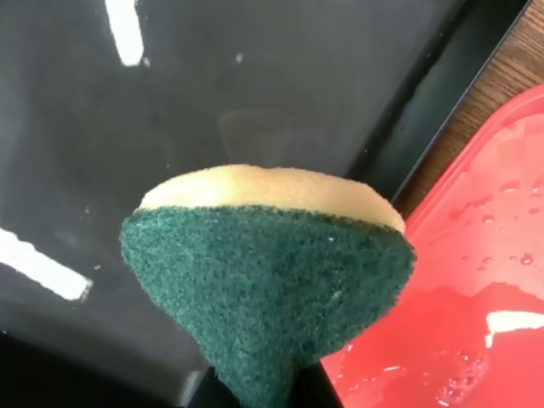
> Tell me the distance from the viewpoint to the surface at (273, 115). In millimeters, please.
approx. 179 millimeters
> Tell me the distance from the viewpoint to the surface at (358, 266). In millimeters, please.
approx. 72 millimeters
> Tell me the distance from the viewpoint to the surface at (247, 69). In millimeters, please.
approx. 174 millimeters
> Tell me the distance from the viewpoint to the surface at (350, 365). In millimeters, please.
approx. 215 millimeters
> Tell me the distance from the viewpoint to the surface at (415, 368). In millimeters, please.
approx. 218 millimeters
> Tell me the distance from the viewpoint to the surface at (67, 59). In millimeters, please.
approx. 170 millimeters
